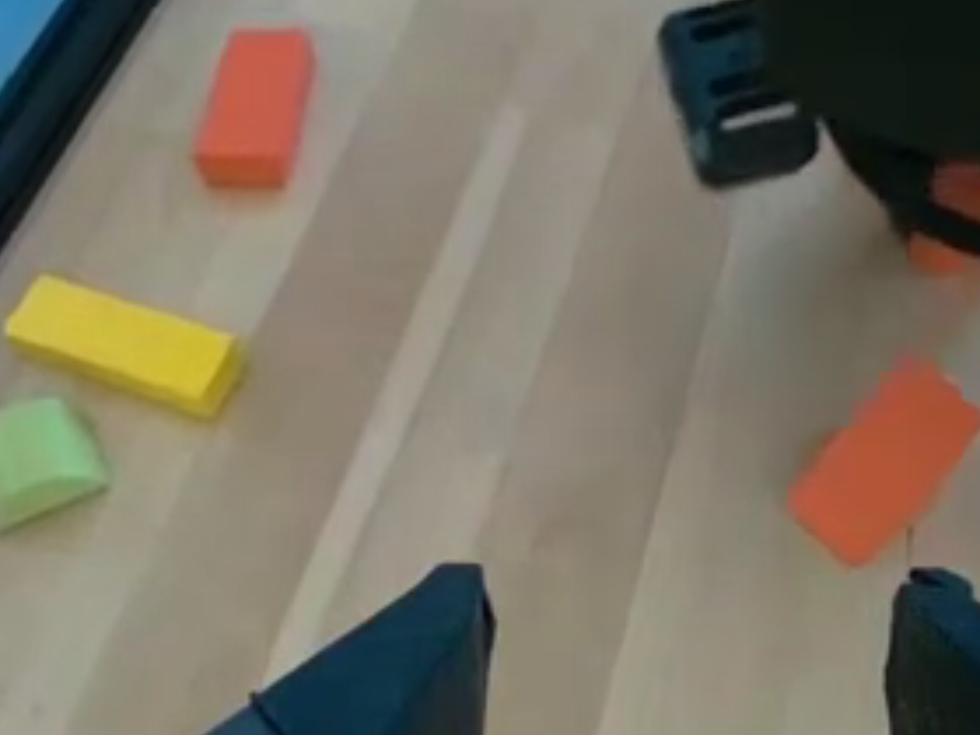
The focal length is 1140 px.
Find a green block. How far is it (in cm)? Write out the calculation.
Location: (36, 453)
Endpoints: (12, 404), (54, 507)
Size in the image = √((54 - 12)² + (507 - 404)²) = 111 px
True size ≈ 3.5 cm
Distance = focal length × true size / size in the image = 1140 × 3.5 / 111 = 35.9 cm
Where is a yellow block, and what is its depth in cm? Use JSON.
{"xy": [117, 341], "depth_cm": 35.5}
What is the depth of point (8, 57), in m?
1.573
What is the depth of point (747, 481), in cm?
34.3
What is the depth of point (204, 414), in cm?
35.4
